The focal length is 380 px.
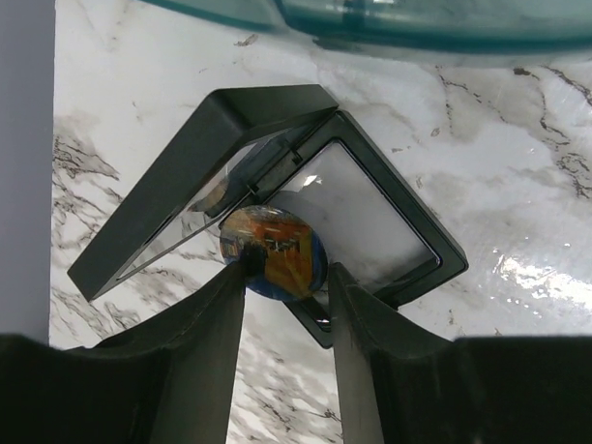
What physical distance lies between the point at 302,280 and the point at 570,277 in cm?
9.1

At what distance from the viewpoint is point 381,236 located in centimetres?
14.3

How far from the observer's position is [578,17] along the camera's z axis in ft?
0.338

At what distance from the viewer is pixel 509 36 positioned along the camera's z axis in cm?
11.0

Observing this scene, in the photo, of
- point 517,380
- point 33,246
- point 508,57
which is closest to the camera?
point 517,380

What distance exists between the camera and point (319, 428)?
18.8 cm

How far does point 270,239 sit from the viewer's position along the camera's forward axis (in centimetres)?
13.6

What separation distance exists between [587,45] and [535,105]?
0.019 m

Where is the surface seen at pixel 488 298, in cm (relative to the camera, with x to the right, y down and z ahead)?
(7.1, 2.8, 13.7)

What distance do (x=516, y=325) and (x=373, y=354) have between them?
0.332ft

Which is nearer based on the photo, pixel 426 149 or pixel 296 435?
pixel 426 149

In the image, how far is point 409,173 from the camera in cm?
13.3

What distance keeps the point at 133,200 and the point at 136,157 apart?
0.090m

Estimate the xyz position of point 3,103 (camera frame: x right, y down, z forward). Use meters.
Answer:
(-0.137, -0.055, 0.178)

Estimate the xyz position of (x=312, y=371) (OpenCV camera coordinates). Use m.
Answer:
(0.008, 0.071, 0.178)

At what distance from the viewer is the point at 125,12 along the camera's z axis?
15.1cm

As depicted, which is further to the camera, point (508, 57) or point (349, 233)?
point (349, 233)

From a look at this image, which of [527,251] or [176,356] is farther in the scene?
[527,251]

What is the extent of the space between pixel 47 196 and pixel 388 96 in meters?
0.191

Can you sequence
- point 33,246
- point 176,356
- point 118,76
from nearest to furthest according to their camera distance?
1. point 176,356
2. point 118,76
3. point 33,246

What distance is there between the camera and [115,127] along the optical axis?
0.171 meters

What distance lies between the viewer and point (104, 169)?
0.182 meters

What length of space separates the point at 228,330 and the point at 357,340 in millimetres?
49
